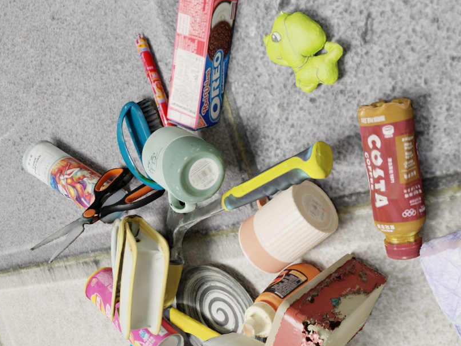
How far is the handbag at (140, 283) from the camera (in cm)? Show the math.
Edges: (128, 215), (128, 338)
Physical size across the line of sight ≈ 19.1 cm
Size in pixels = 338 - 215 = 123 px
Focal length ≈ 520 px
Depth = focal length × physical size / size in pixels = 520 × 19.1 / 123 = 80.7 cm
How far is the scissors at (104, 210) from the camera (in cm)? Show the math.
Edges: (31, 250), (141, 184)
Physical size across the line of sight ≈ 20.1 cm
Size in pixels = √((141 - 31)² + (250 - 184)²) = 128 px
Depth = focal length × physical size / size in pixels = 520 × 20.1 / 128 = 81.7 cm
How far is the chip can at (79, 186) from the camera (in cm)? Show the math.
Edges: (26, 150), (124, 213)
Physical size across the line of sight ≈ 20.9 cm
Size in pixels = √((124 - 26)² + (213 - 150)²) = 117 px
Depth = focal length × physical size / size in pixels = 520 × 20.9 / 117 = 92.9 cm
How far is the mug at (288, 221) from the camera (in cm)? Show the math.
Edges: (246, 257), (327, 195)
Physical size across the line of sight ≈ 13.3 cm
Size in pixels = √((327 - 246)² + (257 - 195)²) = 102 px
Depth = focal length × physical size / size in pixels = 520 × 13.3 / 102 = 67.8 cm
